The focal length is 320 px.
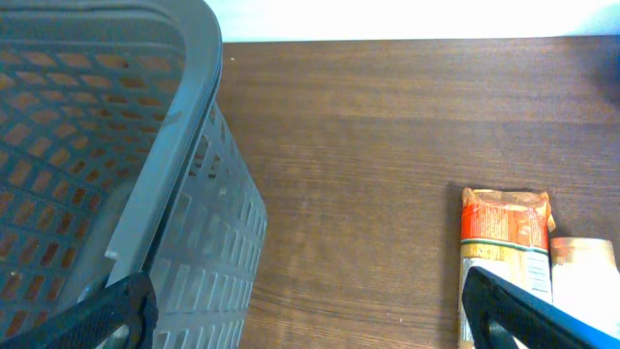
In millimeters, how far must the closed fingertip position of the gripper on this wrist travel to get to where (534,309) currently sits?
57

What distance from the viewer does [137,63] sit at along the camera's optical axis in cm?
24.0

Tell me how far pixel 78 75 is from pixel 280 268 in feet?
0.93

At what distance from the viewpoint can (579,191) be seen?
0.37 metres

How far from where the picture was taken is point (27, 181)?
334mm

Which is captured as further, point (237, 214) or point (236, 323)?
point (236, 323)

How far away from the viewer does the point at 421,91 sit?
45.8 cm

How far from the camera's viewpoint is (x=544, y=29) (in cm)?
45.5

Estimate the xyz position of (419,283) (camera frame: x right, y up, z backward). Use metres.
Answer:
(0.123, -0.122, -0.355)

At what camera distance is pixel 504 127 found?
1.361ft

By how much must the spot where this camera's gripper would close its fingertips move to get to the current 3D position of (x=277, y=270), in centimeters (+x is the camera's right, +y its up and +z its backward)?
(-4.1, -8.4, -29.3)

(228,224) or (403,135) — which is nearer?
(228,224)

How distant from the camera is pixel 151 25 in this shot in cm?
20.4

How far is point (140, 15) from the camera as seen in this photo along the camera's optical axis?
0.654 feet

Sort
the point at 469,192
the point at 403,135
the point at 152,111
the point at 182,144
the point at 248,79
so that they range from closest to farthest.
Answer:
the point at 182,144
the point at 152,111
the point at 469,192
the point at 403,135
the point at 248,79

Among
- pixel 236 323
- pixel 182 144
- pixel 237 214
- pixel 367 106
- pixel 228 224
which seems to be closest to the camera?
pixel 182 144

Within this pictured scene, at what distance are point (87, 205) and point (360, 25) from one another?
47.4cm

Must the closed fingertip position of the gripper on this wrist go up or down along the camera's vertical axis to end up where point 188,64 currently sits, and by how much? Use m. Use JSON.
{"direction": "up", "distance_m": 0.088}

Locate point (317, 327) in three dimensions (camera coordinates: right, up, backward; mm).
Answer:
(7, -171, -354)

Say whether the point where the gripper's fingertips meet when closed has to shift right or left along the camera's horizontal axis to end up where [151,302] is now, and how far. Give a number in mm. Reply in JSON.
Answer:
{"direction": "left", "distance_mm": 48}

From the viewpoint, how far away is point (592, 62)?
1.415ft

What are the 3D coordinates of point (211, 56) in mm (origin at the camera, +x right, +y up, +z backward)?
(-49, 58, -153)

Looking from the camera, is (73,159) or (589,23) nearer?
(73,159)

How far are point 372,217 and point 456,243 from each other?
101 mm

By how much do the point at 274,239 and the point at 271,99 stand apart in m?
0.22

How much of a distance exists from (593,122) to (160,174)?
504 millimetres

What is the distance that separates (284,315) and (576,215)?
1.166 ft
